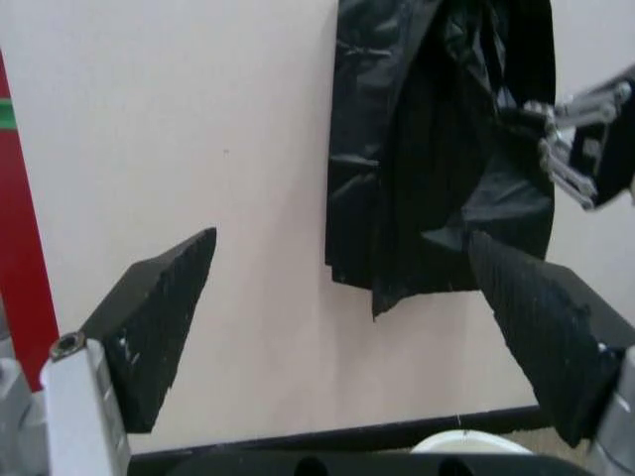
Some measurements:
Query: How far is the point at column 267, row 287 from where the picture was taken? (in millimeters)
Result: It's about 566 millimetres away.
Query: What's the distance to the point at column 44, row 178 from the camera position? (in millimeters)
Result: The point at column 44, row 178 sits about 455 millimetres away.
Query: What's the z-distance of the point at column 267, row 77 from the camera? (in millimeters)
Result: About 470 millimetres from the camera.
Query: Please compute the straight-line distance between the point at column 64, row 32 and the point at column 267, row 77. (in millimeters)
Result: About 264 millimetres, straight-line.
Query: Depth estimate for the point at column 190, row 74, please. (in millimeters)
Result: Maybe 451 millimetres.
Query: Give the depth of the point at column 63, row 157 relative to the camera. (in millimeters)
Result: I'd estimate 451 millimetres.
